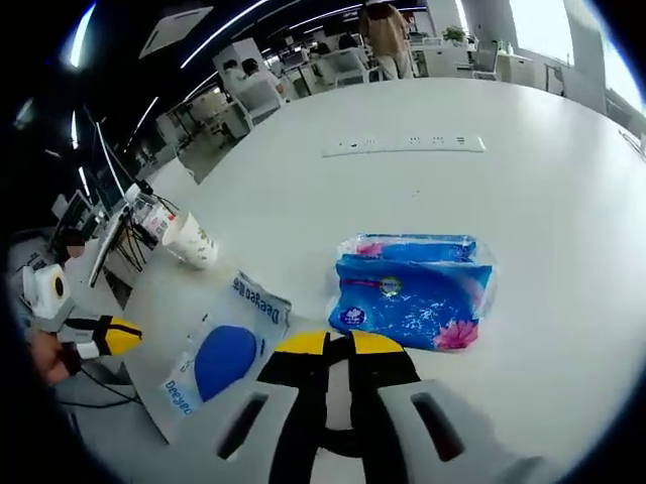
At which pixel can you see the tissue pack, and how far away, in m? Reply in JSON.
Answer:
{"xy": [413, 297], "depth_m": 0.169}

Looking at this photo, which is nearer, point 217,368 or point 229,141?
point 217,368

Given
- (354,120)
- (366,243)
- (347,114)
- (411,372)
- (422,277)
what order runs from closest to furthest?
(411,372)
(422,277)
(366,243)
(354,120)
(347,114)

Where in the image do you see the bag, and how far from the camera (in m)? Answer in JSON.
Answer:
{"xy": [224, 357], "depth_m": 0.183}

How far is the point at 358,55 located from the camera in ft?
5.750

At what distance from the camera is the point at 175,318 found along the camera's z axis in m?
0.255

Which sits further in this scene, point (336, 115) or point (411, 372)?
point (336, 115)

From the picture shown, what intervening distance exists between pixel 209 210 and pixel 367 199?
0.361 metres

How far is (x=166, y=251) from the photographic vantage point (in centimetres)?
40.1

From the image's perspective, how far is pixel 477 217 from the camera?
20.2 centimetres

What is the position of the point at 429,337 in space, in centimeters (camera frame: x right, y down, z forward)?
(7.8, 8.2, 14.6)

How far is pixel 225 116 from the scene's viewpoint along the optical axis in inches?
132.13

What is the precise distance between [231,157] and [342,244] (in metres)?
0.584

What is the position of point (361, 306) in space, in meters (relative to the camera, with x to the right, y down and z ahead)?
(0.026, 0.063, 0.181)

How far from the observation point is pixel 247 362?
0.175 meters

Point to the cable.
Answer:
(109, 405)

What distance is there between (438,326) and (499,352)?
0.064 m

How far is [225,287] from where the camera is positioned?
0.260 meters

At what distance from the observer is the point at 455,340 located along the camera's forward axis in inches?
5.20

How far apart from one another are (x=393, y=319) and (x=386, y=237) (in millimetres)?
91
